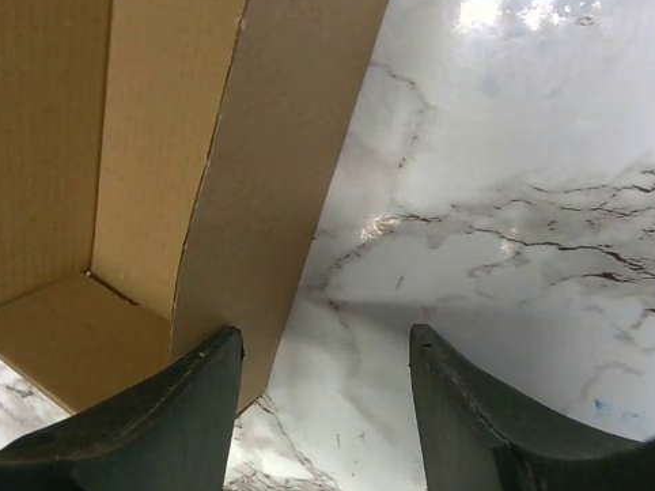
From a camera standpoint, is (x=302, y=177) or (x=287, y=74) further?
(x=302, y=177)

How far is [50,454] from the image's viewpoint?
6.6 centimetres

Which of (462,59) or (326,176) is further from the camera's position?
(326,176)

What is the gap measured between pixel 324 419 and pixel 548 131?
0.118 meters

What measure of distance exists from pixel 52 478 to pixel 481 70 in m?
0.112

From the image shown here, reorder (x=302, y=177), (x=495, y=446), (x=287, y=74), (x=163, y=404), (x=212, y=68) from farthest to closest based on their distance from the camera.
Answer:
(x=212, y=68), (x=302, y=177), (x=287, y=74), (x=163, y=404), (x=495, y=446)

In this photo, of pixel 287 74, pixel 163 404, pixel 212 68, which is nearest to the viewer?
pixel 163 404

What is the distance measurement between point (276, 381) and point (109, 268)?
0.081m

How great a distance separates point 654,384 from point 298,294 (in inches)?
3.97

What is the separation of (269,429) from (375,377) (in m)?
0.058

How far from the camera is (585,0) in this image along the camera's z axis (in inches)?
4.18

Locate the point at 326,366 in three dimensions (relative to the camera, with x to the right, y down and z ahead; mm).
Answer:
(0, 40, 173)

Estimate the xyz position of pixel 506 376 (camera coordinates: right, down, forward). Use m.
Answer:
(0.048, 0.035, 0.139)

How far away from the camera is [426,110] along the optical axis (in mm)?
131

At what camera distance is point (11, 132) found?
0.162 metres

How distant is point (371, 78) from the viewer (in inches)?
5.36

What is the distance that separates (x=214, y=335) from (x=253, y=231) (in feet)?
0.094

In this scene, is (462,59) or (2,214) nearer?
(462,59)

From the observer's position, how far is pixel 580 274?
0.399 ft

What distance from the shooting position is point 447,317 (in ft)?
0.473

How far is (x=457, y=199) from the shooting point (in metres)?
0.133

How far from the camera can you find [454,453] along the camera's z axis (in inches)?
3.50

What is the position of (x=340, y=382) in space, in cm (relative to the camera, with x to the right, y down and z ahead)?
(0.4, 4.5, 17.2)
